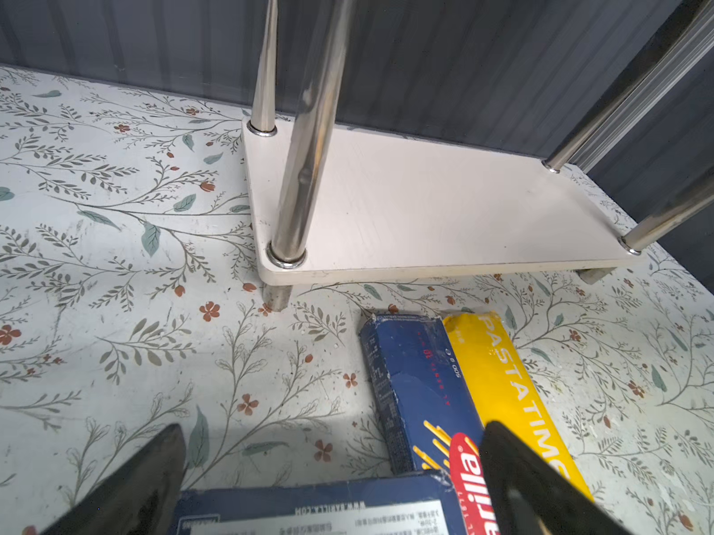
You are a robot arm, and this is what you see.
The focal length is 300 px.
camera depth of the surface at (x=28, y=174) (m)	0.255
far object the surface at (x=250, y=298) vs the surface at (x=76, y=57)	surface at (x=76, y=57)
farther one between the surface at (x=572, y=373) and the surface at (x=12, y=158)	surface at (x=572, y=373)
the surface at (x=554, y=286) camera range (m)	0.434
